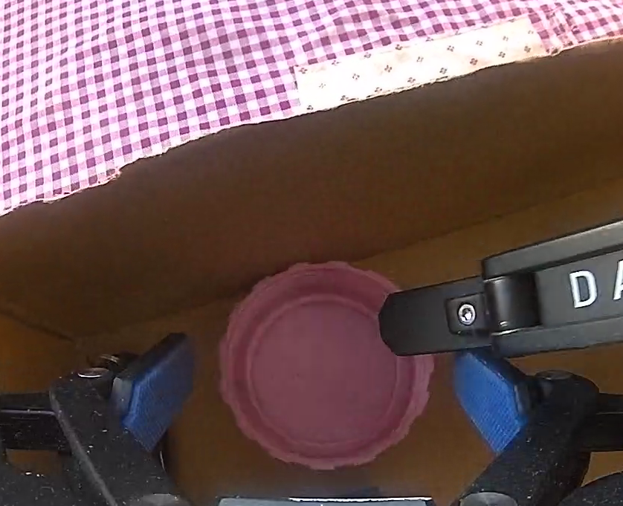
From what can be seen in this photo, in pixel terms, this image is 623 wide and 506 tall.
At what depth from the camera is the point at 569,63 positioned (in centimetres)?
12.9

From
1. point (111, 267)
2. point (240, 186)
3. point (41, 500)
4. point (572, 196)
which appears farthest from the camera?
point (572, 196)

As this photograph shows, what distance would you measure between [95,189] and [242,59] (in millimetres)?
153

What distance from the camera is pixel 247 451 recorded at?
196mm

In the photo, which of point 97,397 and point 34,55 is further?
point 34,55

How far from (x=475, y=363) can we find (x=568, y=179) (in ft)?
0.392

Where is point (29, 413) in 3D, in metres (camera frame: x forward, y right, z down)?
(0.090, -0.051, 0.030)

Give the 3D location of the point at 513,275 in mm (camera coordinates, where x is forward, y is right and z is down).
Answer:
(98, 37, 4)

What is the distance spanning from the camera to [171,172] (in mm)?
129

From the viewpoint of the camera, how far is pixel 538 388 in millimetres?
100

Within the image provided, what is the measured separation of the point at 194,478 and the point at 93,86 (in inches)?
7.41

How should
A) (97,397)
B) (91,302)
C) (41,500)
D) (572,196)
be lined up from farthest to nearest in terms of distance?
(572,196) > (91,302) > (97,397) > (41,500)

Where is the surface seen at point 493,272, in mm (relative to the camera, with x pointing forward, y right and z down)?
(101, 34, 4)

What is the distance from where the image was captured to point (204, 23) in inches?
10.39

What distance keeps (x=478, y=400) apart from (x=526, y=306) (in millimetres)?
30

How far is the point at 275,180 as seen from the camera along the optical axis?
145 millimetres

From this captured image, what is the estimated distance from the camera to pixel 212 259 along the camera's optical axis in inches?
7.05

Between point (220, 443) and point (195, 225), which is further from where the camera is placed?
point (220, 443)

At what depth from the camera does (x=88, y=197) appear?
0.418ft

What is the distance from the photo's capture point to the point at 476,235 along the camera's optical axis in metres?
0.218

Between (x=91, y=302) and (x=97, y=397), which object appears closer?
(x=97, y=397)

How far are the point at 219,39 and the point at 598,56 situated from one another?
0.616 ft

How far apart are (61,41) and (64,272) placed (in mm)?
169
